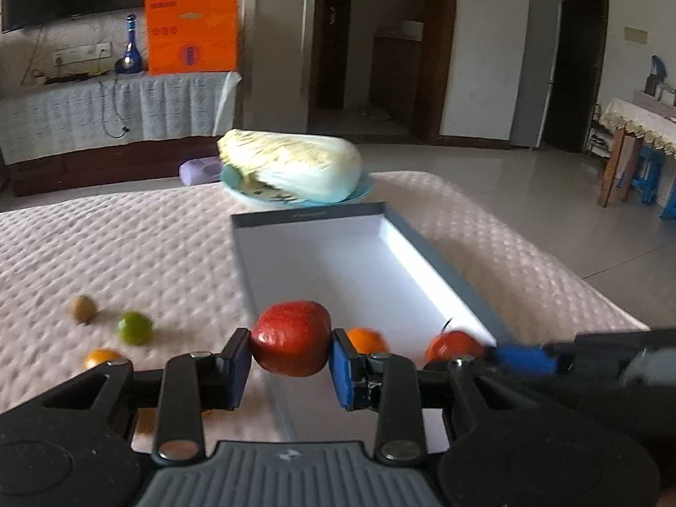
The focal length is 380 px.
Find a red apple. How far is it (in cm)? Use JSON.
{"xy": [290, 345], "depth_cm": 13.8}
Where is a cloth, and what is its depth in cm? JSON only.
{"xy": [40, 262], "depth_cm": 35.6}
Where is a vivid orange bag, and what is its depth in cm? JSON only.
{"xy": [192, 32], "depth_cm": 140.6}
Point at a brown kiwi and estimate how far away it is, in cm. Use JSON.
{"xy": [83, 310], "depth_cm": 28.3}
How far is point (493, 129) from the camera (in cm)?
263.2
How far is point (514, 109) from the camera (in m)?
2.575
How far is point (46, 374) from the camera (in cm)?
23.6
